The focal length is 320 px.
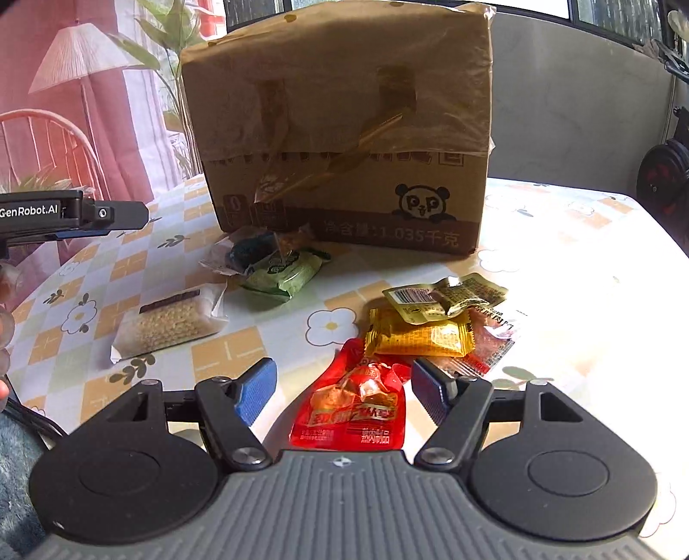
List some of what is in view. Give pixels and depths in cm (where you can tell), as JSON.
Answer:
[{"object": "cardboard box", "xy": [345, 129], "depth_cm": 24.3}, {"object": "yellow packet", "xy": [420, 334], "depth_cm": 19.4}, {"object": "pale red packet", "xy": [493, 340], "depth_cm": 19.4}, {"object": "green packet", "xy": [287, 272], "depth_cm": 26.2}, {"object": "red snack pouch", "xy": [351, 409]}, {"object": "crumpled olive-gold wrapper", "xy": [448, 297], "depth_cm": 22.2}]

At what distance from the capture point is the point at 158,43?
486 millimetres

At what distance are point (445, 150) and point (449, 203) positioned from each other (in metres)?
0.047

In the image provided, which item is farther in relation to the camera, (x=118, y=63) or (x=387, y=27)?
(x=118, y=63)

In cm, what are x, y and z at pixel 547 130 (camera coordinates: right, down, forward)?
(98.2, -73.3, 117.7)

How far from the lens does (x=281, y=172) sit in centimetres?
28.4

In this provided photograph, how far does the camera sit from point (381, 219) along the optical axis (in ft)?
0.944

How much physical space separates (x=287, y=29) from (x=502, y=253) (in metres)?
0.276

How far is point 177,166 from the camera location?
0.660 m

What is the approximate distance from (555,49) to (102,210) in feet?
5.588

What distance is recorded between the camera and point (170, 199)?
539 millimetres

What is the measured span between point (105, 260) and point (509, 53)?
5.269 ft

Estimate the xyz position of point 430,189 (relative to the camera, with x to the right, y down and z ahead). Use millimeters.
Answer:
(74, -79, 254)

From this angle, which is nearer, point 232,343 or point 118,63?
point 232,343

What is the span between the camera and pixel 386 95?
21.6 centimetres

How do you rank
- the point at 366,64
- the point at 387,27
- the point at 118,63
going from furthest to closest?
the point at 118,63 > the point at 366,64 > the point at 387,27

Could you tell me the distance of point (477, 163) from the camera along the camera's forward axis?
227 mm

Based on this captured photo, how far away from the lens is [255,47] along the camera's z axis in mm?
214
